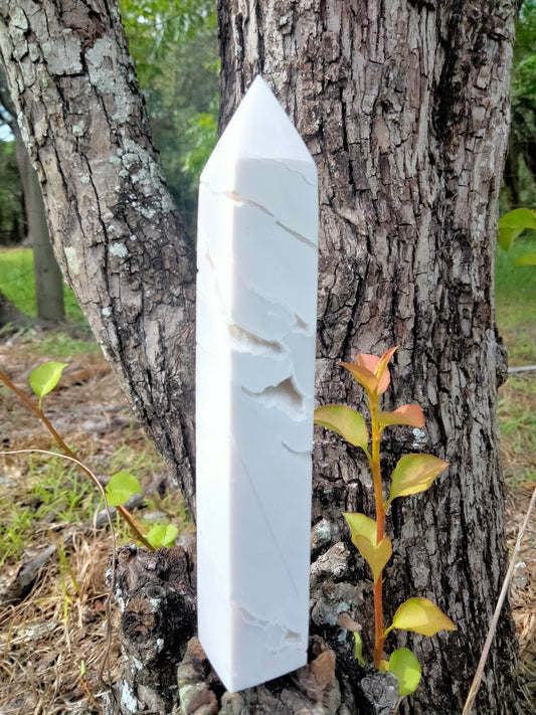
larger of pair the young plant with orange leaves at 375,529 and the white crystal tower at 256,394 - The white crystal tower
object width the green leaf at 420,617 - 16 millimeters
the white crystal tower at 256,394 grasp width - 46 millimeters
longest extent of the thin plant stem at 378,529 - 122 millimeters
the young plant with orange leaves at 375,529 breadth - 51 millimeters
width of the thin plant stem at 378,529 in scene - 4 millimeters
